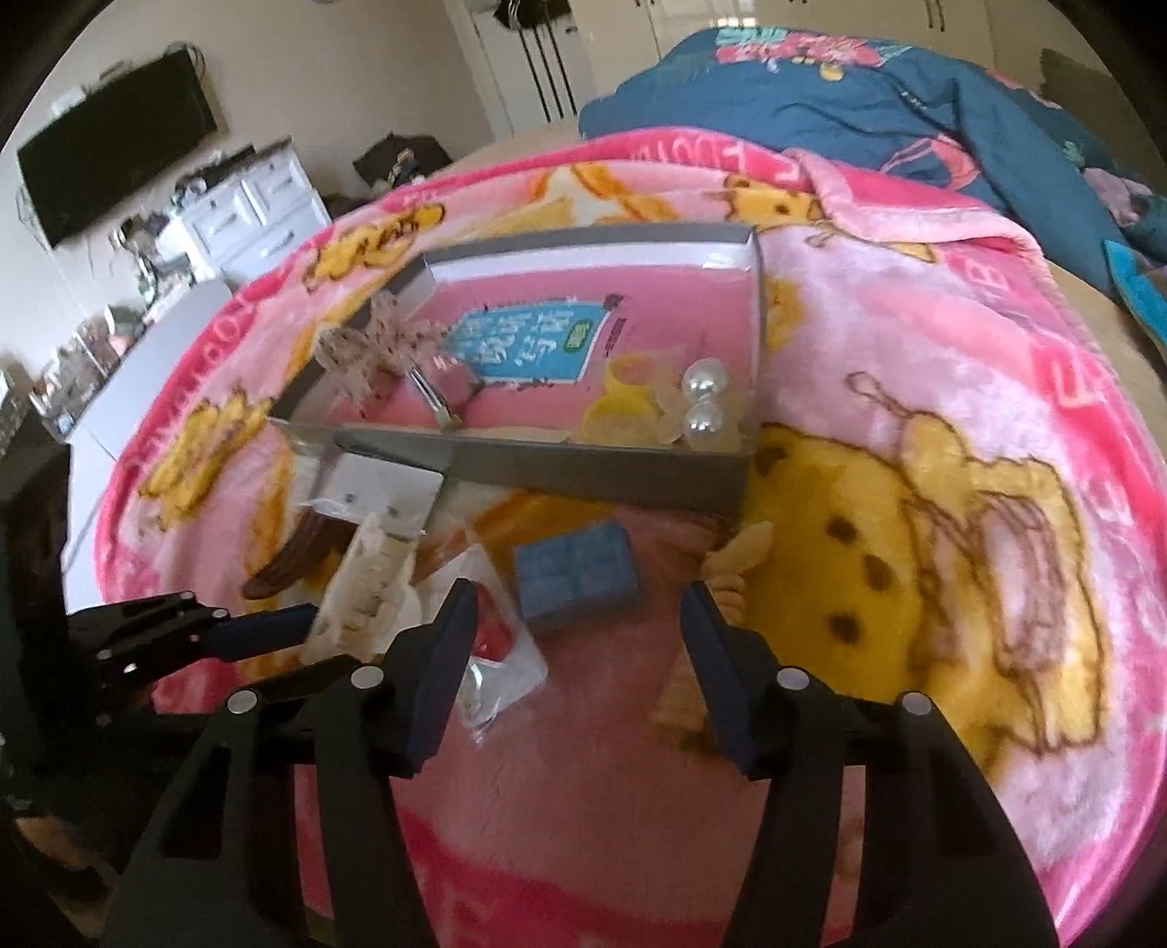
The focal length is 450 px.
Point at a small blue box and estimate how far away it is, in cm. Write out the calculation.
Position in the image: (581, 574)
Edges: (518, 593), (632, 559)
Span in pixels = sqrt((632 - 518)^2 + (593 - 559)^2) = 119 px
Real span ≈ 4.2 cm
Depth = focal length * real span / span in pixels = 450 * 4.2 / 119 = 15.9 cm
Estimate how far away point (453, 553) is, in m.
0.196
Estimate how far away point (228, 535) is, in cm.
24.3
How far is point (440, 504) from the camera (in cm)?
21.7
